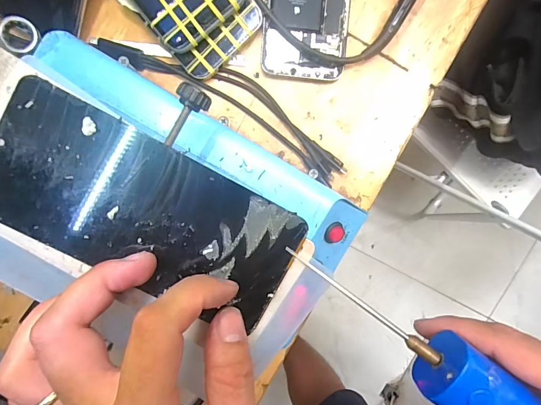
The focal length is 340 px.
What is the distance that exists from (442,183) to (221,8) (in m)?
0.509

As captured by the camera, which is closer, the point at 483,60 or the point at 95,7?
the point at 95,7

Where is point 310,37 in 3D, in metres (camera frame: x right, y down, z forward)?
(0.034, -0.138, 0.287)

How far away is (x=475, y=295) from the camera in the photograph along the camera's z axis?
106.4cm

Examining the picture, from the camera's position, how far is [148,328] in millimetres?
140

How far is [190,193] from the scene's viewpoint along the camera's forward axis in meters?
0.175

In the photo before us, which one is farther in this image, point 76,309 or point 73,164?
point 73,164

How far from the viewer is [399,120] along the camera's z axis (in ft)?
0.997

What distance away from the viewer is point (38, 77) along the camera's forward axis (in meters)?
0.165

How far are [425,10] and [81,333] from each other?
34.0cm

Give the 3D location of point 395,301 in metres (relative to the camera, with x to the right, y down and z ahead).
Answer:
(0.397, 0.316, 1.071)

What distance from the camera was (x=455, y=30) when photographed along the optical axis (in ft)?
0.963

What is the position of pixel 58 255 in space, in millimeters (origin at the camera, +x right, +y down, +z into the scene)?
(-106, 27, 178)

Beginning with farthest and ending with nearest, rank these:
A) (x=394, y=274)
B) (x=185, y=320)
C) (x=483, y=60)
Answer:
(x=394, y=274)
(x=483, y=60)
(x=185, y=320)

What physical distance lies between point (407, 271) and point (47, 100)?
3.493 feet

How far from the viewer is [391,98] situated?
0.991 ft

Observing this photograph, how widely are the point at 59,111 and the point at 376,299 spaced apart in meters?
1.056

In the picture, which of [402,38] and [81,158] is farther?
[402,38]

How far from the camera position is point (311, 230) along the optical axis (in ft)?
0.765

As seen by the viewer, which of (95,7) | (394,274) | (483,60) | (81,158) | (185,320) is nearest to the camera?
(185,320)

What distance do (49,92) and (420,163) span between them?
890 millimetres

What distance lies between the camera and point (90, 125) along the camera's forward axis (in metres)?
0.166
